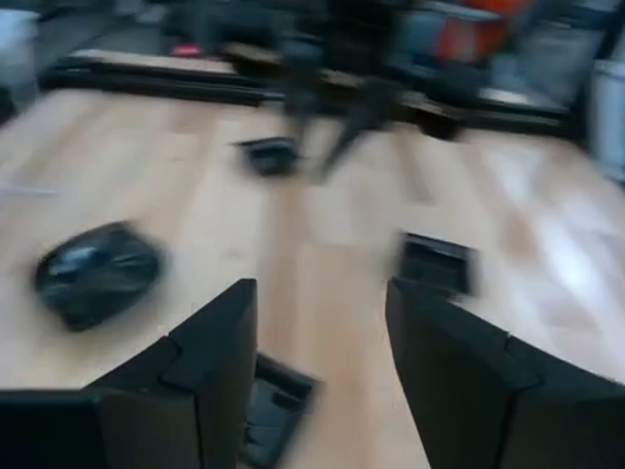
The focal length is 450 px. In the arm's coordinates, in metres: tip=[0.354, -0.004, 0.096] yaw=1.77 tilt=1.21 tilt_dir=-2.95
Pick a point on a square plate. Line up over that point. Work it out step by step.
Square plate: pixel (281, 395)
Where the gripper would land: below the image
Error right in the image: about -0.009 m
Error up in the image: about 0.059 m
Image right, in the arm's axes = (cos(yaw), sin(yaw)) = (cos(1.77), sin(1.77)) = (-0.198, 0.980)
Image up, in the arm's axes = (-sin(yaw), cos(yaw)) = (-0.980, -0.198)
Move = error right * image right + error up * image up = -0.009 * (-0.198, 0.980) + 0.059 * (-0.980, -0.198) = (-0.056, -0.021) m
Goal = tip + move = (0.354, -0.004) + (-0.056, -0.021) = (0.298, -0.025) m
Length of the move = sqrt((-0.056)^2 + (-0.021)^2) = 0.060 m
Lined up before moving (within 0.02 m)? 0.060 >= 0.02, so no
